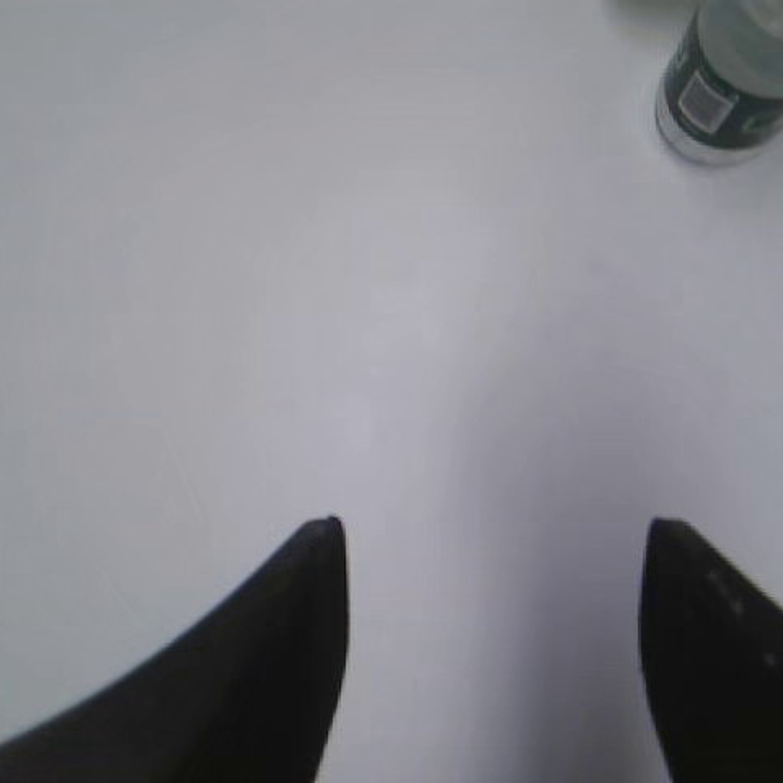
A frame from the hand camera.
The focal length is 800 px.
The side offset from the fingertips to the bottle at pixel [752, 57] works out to 9 cm to the right.
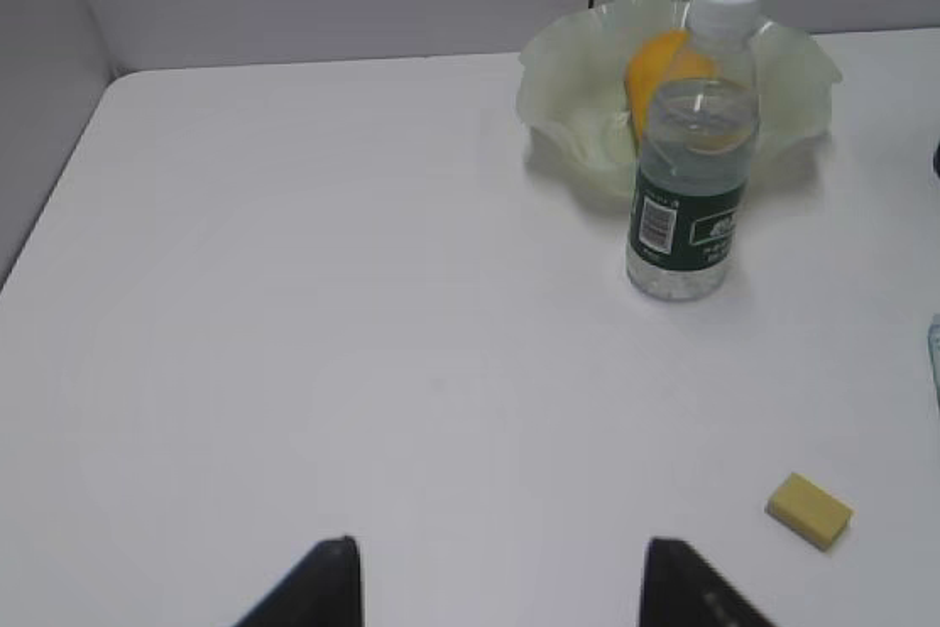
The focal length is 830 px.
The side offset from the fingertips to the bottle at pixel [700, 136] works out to 10 cm to the right.
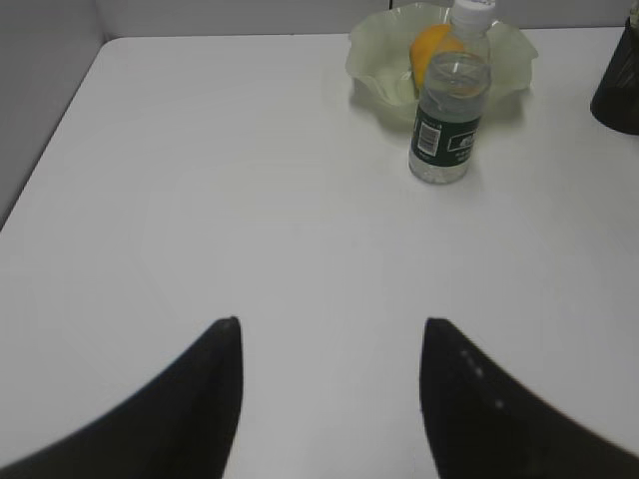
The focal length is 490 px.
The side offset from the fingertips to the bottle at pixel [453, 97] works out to 11 cm to the right.
